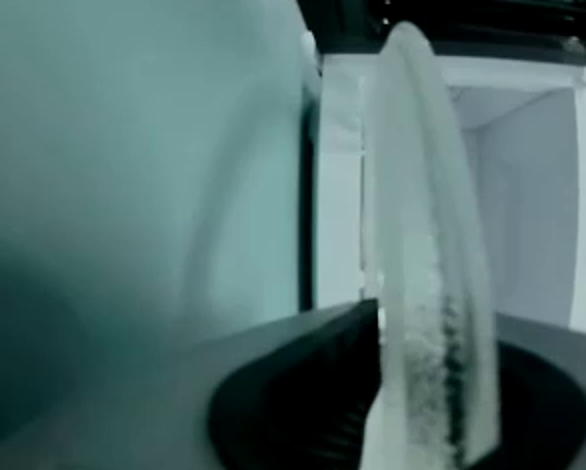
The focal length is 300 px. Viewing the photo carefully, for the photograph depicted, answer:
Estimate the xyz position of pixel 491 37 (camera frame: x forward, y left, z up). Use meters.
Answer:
(0.129, -0.117, 0.117)

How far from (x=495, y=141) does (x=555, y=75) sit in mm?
181

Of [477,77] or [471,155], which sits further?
[471,155]

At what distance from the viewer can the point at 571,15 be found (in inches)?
3.89

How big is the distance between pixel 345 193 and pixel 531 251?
209 millimetres

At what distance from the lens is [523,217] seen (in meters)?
0.264

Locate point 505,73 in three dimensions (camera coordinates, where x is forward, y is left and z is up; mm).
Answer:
(163, -154, 115)

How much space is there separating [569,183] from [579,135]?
0.041 metres

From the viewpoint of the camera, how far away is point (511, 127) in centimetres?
26.7

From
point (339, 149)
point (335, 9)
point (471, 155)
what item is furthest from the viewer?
point (471, 155)

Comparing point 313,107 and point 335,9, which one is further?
point 313,107

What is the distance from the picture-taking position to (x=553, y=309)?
0.214m

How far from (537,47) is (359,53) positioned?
4.88 inches

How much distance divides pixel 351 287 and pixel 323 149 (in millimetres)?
103

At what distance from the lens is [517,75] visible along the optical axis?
16.1cm

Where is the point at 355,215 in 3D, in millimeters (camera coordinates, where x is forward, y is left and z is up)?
(212, -43, 13)

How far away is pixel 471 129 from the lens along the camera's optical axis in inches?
14.59

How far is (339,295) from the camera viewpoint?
9.03 inches

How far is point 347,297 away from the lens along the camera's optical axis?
229 mm

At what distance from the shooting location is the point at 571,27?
4.14 inches

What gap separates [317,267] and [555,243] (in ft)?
0.684

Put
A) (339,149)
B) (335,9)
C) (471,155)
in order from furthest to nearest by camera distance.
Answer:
1. (471,155)
2. (339,149)
3. (335,9)
